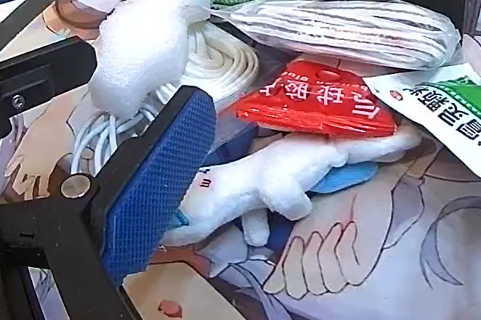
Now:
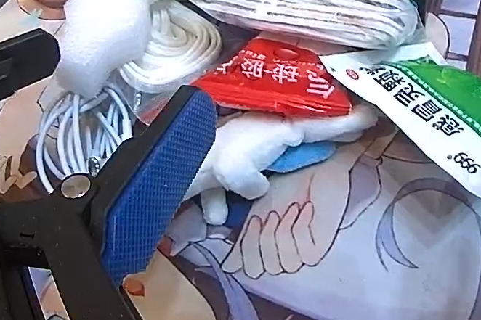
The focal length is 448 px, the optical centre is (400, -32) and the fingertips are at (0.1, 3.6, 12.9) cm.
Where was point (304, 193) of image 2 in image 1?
[347, 213]
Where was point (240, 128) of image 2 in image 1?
[284, 149]
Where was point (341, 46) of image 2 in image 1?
[383, 67]
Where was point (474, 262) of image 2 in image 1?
out of view
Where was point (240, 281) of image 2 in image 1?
[283, 301]
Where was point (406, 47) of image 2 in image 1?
[446, 68]
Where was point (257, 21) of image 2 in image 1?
[299, 43]
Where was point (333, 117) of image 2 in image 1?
[377, 138]
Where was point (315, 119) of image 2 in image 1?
[359, 140]
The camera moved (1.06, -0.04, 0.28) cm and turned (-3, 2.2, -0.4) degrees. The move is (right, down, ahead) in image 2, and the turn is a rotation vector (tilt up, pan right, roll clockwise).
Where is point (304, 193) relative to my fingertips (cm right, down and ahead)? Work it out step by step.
In image 1: (347, 213)
Lens distortion: too large to triangulate
Estimated depth ≈ 16.4 cm
Right of the camera ≈ -3.9 cm
Down from the camera ≈ 9.3 cm
Offset = (right, down, depth) - fingertips = (-3.9, 9.3, 16.4) - (0.1, 3.6, 12.9) = (-4.0, 5.7, 3.5) cm
Would closing now pinch that exact spot? no
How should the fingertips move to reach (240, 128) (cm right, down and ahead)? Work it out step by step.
In image 1: (284, 149)
Lens distortion: too large to triangulate
Estimated depth ≈ 15.8 cm
Right of the camera ≈ -6.2 cm
Down from the camera ≈ 6.2 cm
Offset = (right, down, depth) - fingertips = (-6.2, 6.2, 15.8) - (0.1, 3.6, 12.9) = (-6.3, 2.6, 2.9) cm
Would closing now pinch that exact spot? no
